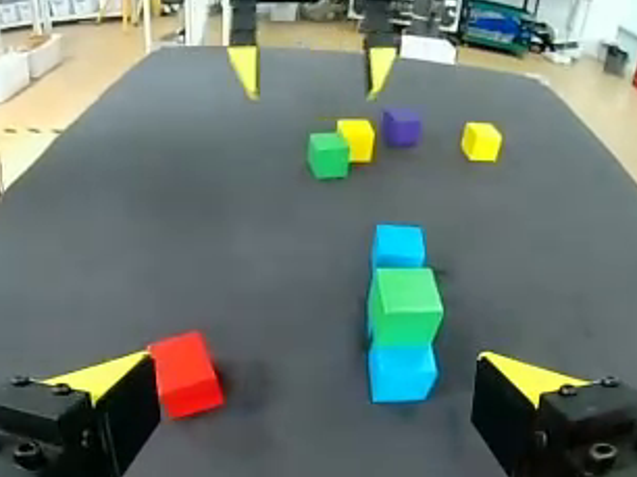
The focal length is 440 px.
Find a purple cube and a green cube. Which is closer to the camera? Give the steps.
Purple cube: pixel (398, 121), depth ≈ 43.7 cm
Green cube: pixel (404, 303), depth ≈ 20.4 cm
Compare the depths: 20.4 < 43.7
Closer to the camera: green cube
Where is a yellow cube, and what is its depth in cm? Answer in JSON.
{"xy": [481, 138], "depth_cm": 43.1}
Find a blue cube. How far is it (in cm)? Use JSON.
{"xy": [404, 375], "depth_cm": 20.8}
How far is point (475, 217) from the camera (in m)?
0.365
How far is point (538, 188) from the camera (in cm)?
41.3
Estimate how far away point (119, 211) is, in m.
0.333
